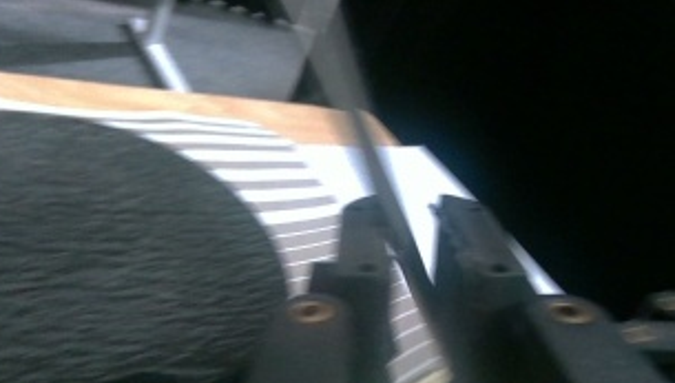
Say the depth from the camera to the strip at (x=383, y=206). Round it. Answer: About 11 centimeters.
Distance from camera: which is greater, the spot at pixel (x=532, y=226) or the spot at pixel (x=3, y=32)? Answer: The spot at pixel (x=3, y=32).
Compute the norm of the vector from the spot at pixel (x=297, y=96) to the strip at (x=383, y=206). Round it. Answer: About 151 centimeters.
